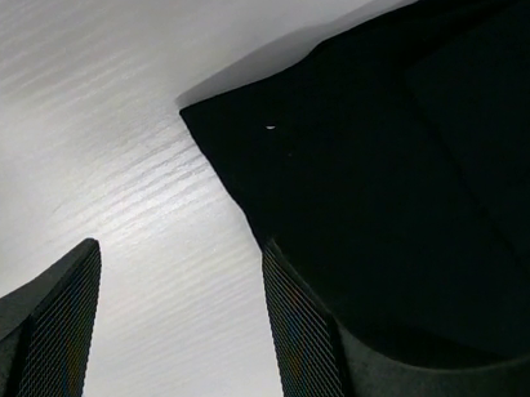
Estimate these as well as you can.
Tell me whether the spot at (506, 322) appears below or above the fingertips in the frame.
Below.

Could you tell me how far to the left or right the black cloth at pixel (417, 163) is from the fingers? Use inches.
Right by 4.0 in.

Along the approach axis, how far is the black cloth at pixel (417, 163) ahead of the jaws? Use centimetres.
6.6 cm.

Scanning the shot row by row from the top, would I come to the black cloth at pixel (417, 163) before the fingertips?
Yes.

